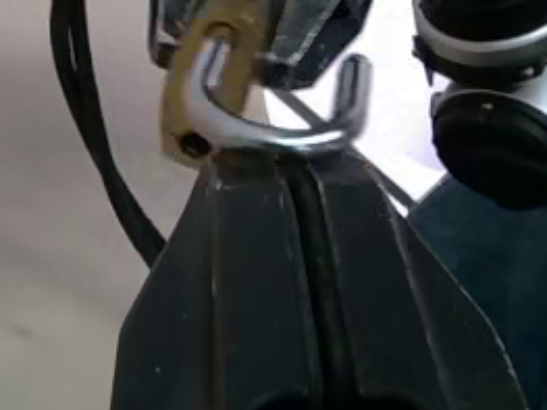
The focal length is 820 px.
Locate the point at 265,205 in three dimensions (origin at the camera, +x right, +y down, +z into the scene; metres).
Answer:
(-0.001, 0.000, 0.078)

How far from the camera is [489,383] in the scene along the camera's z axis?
2.62 inches

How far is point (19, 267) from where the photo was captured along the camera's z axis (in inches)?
10.58

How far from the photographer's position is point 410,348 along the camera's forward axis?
6.6 centimetres

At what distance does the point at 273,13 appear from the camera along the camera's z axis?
132mm

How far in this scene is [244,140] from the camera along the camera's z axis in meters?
0.10

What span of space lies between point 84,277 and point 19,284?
0.03 metres

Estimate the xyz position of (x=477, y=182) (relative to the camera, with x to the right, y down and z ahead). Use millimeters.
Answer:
(90, -11, 377)

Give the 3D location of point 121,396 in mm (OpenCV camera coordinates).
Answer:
(-12, 15, 64)

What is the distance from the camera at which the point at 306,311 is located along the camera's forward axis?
6.8 centimetres

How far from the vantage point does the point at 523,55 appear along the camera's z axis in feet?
1.09

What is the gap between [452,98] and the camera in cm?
36.1

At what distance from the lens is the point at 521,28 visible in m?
0.33

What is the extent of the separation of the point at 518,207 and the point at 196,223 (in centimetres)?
31.7
